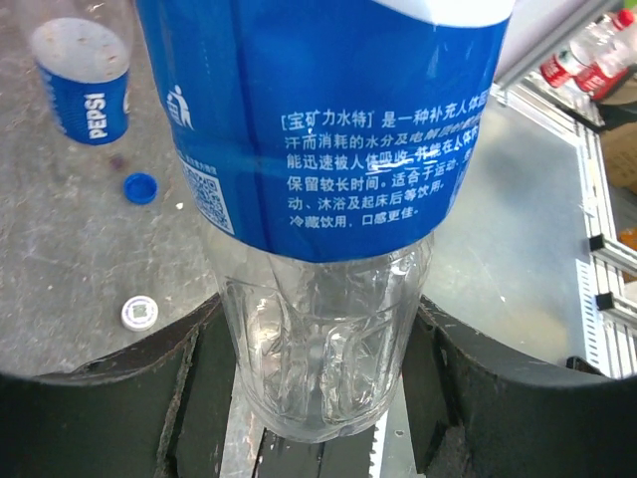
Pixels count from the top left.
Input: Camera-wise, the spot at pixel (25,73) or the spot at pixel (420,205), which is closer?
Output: The spot at pixel (420,205)
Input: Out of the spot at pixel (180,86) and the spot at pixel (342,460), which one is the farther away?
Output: The spot at pixel (342,460)
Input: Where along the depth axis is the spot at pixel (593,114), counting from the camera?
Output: 91.2 cm
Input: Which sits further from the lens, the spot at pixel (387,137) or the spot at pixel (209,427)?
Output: The spot at pixel (209,427)
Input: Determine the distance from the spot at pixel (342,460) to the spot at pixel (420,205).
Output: 38.0 cm
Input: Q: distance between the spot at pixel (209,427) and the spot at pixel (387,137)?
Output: 8.4 cm
